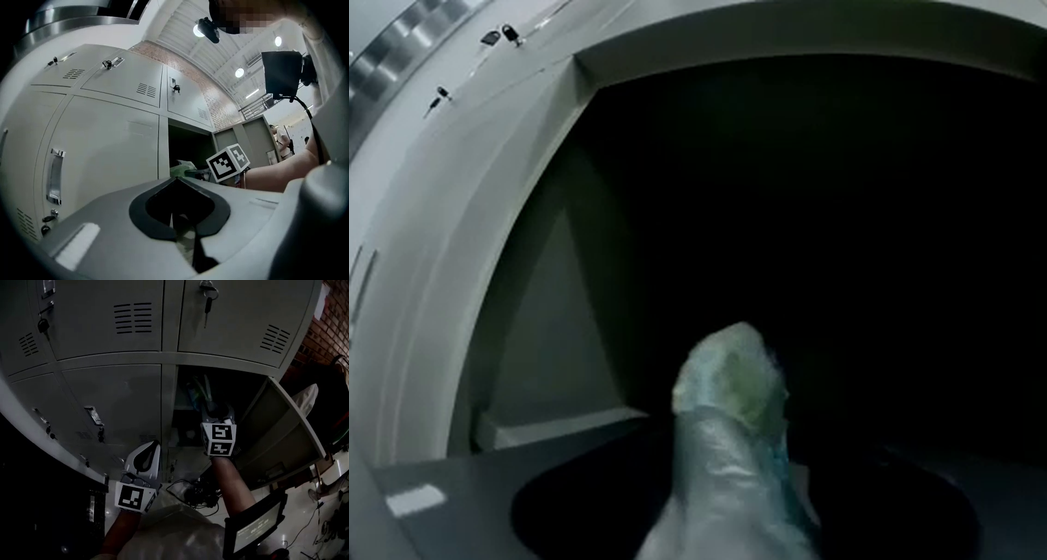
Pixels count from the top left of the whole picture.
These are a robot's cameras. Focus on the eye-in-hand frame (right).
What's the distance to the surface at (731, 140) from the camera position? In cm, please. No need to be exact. about 17 cm
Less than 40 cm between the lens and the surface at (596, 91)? yes
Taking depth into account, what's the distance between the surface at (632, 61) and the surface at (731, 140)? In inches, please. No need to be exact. about 3 in
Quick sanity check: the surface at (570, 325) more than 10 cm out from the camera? yes
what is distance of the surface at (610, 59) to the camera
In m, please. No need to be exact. about 0.14 m
